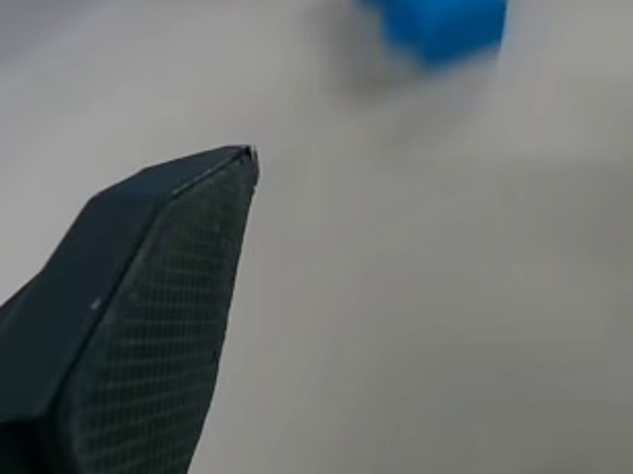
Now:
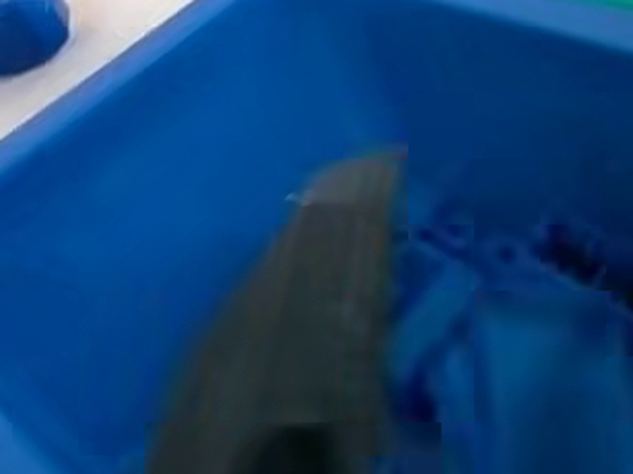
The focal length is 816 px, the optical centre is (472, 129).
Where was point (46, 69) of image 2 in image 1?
out of view
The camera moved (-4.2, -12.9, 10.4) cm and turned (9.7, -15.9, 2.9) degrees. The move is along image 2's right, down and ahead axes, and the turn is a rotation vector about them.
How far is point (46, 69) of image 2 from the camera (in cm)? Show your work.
In image 1: out of view, so can't triangulate
Depth by eye ~ 34.6 cm
